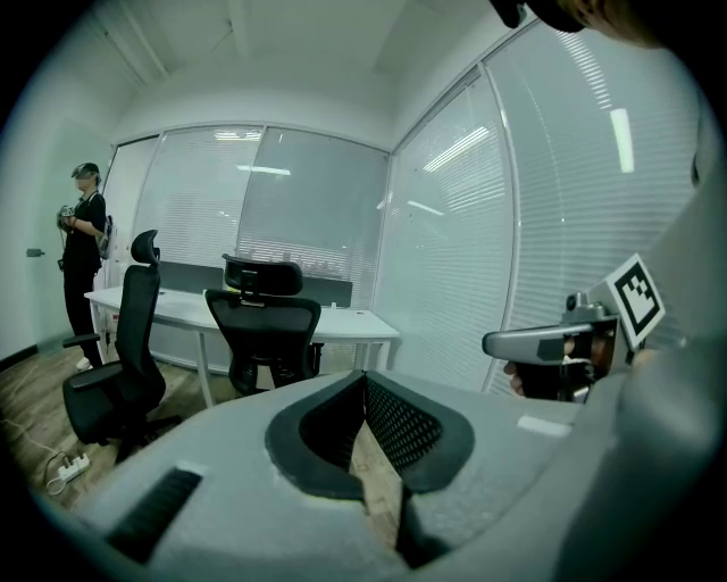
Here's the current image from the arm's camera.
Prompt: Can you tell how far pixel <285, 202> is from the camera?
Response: Approximately 1.30 meters.

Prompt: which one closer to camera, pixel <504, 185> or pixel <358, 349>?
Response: pixel <504, 185>

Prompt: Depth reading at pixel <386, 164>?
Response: That's 1.52 meters.

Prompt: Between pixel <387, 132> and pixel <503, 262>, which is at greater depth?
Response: Farther: pixel <387, 132>

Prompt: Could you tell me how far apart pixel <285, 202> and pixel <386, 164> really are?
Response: Just about 1.07 meters.

